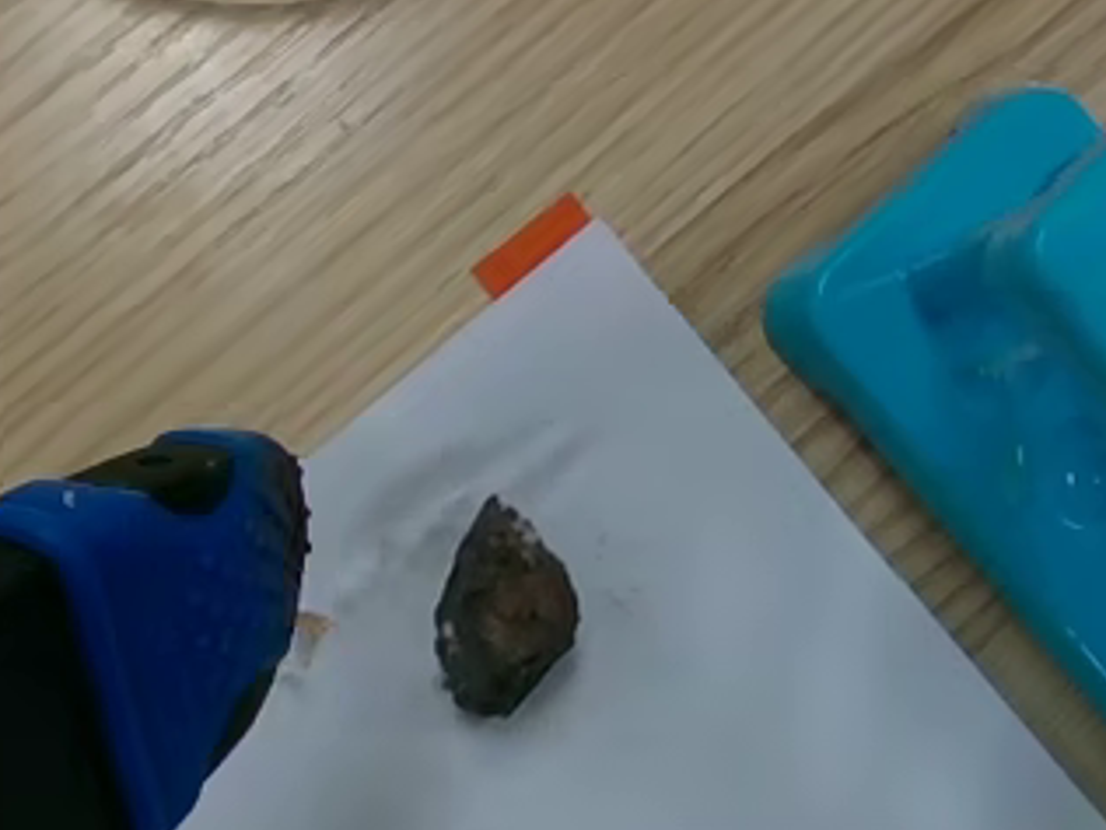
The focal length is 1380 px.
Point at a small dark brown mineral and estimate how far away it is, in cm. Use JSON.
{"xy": [509, 614], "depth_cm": 18.0}
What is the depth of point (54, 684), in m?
0.086
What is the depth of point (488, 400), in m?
0.199
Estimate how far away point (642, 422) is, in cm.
20.4
